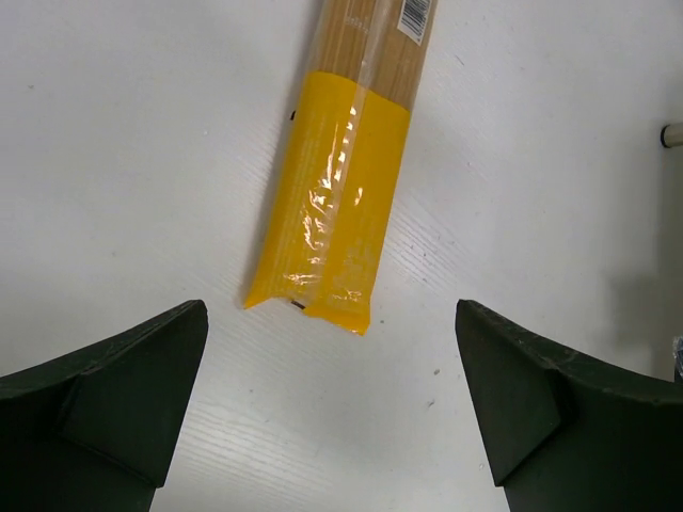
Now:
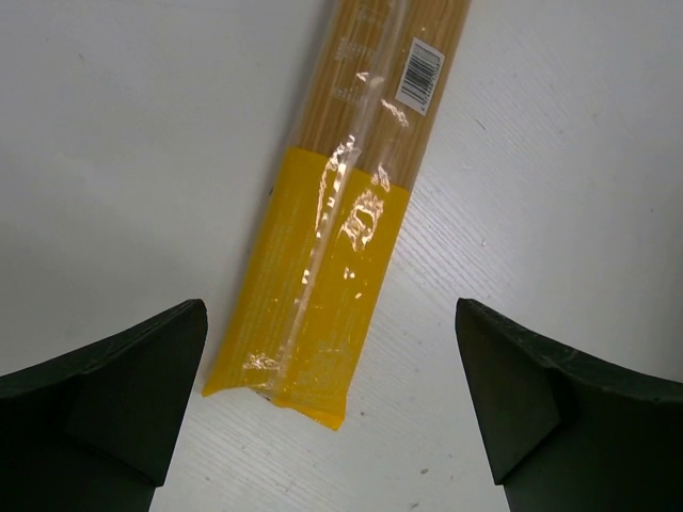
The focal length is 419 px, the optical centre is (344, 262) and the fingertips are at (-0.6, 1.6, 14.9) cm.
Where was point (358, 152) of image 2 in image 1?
[370, 75]
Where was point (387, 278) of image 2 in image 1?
[397, 191]
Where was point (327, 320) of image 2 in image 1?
[352, 228]
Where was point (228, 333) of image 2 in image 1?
[268, 242]
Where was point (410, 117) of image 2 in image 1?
[409, 46]
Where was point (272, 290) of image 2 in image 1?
[306, 201]
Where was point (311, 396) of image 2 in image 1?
[343, 300]
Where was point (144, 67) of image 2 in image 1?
out of view
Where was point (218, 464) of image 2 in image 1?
[260, 376]
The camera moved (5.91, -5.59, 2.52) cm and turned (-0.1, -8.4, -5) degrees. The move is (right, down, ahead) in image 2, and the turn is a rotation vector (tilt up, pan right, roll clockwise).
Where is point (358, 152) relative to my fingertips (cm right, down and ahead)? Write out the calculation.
In image 1: (370, 75)
Lens distortion: small
Without the rotation = (370, 75) rotated by (0.1, 8.4, 5) degrees = (449, 76)
Parallax in x = 449 - 358 = 91 px
Pixels from centre = 449 - 344 = 105 px
Depth = (focal length · move right - pixels from centre · move ahead) / parallax = (419 · 5.91 - 105 · 2.52) / 91 = (2476.29 - 264.6) / 91 = 2211.69 / 91 = 24.3 cm
Right of the camera = (x - centre x) · depth / focal length = (358 - 344) · 24.3 / 419 = 0.8 cm
Down from the camera = (y - centre y) · depth / focal length = (152 - 262) · 24.3 / 419 = -6.4 cm
Offset = (right, down, depth) - fingertips = (0.8, -6.4, 24.3) - (-0.6, 1.6, 14.9) = (1.4, -8.0, 9.4) cm
If I closed now, would that point be between the fingertips? no
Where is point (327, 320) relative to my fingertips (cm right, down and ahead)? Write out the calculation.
In image 1: (352, 228)
Lens distortion: small
Without the rotation = (352, 228) rotated by (0.1, 8.4, 5) degrees = (417, 230)
Parallax in x = 417 - 327 = 90 px
Pixels from centre = 417 - 344 = 73 px
Depth = (focal length · move right - pixels from centre · move ahead) / parallax = (419 · 5.91 - 73 · 2.52) / 90 = (2476.29 - 183.96) / 90 = 2292.33 / 90 = 25.5 cm
Right of the camera = (x - centre x) · depth / focal length = (327 - 344) · 25.5 / 419 = -1.0 cm
Down from the camera = (y - centre y) · depth / focal length = (320 - 262) · 25.5 / 419 = 3.5 cm
Offset = (right, down, depth) - fingertips = (-1.0, 3.5, 25.5) - (-0.6, 1.6, 14.9) = (-0.4, 1.9, 10.6) cm
If I closed now, would that point be between the fingertips? no
